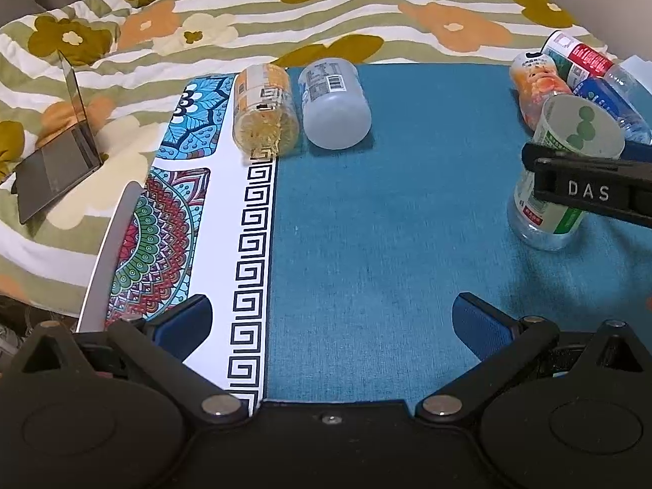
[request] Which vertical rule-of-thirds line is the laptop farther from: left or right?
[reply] Right
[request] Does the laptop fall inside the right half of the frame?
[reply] No
